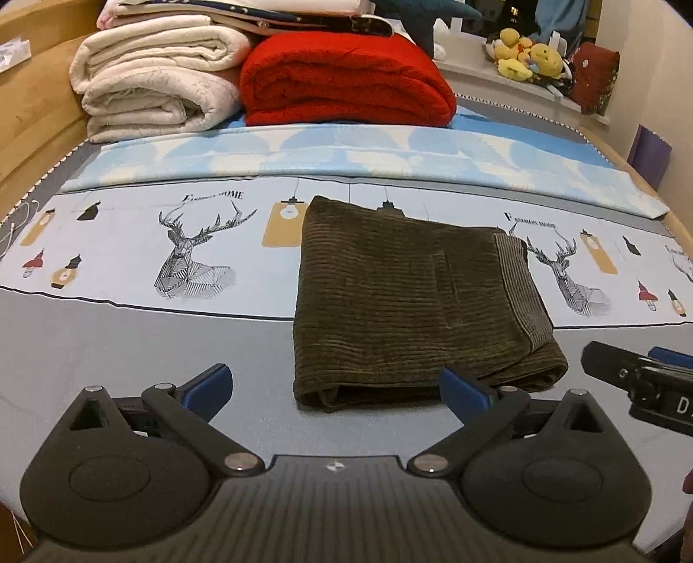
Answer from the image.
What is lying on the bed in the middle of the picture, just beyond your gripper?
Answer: It is a folded brown corduroy garment that looks like a pair of pants.
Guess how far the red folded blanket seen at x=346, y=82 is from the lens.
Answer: 676 millimetres
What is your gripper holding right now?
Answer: Nothing; it's empty.
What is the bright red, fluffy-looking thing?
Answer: It is a thick folded blanket.
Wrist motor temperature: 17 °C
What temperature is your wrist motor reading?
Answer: 17 °C
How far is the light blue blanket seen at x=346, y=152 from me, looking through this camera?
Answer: 664 millimetres
